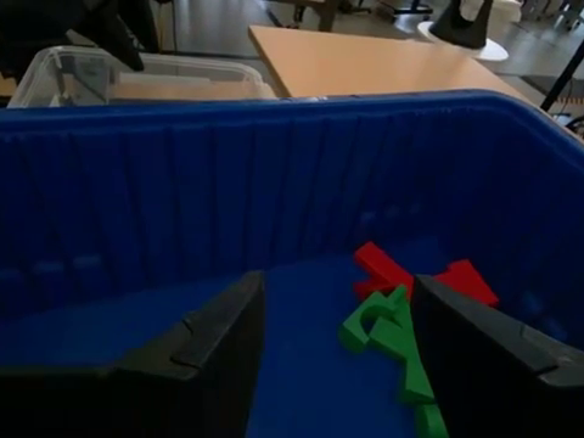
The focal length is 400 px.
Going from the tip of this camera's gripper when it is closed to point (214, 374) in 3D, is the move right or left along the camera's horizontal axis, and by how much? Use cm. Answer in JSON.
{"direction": "left", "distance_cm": 2.6}

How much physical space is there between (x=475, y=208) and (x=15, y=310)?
1.579ft

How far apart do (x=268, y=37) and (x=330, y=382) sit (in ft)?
3.034

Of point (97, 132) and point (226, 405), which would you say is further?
point (97, 132)

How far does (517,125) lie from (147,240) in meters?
0.373

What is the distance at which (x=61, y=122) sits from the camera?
271 mm

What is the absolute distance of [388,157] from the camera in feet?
1.278

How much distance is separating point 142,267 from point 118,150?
0.131 meters

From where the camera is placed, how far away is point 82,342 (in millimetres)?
360

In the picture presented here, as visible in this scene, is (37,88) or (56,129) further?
(37,88)

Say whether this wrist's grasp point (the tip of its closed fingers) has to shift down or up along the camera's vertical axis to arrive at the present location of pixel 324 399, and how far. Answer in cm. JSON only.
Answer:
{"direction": "down", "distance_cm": 14.5}

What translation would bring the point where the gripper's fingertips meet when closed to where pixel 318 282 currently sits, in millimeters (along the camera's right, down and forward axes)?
(16, 53, 336)

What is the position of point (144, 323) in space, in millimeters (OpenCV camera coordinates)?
(-142, 100, 382)

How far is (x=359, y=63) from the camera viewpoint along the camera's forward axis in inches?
40.46

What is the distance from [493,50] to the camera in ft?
5.271

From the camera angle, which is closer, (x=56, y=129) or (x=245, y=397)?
(x=245, y=397)

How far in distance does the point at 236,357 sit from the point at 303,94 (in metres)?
0.808

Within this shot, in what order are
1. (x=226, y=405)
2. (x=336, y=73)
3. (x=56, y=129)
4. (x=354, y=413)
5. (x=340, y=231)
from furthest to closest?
(x=336, y=73) > (x=340, y=231) > (x=354, y=413) > (x=56, y=129) > (x=226, y=405)

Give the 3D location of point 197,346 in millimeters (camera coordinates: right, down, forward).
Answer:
(-15, 21, 65)

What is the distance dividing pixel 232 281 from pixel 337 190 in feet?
0.491

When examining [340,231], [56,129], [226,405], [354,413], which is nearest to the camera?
[226,405]

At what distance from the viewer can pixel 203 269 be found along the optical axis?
0.412 meters

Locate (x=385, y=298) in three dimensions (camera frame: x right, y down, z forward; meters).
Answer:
(0.098, 0.084, 0.414)

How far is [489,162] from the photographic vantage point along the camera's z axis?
16.50 inches

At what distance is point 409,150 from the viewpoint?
393 millimetres

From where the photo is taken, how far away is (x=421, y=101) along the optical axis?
36.4 cm

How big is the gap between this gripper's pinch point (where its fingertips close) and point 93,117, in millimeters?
244
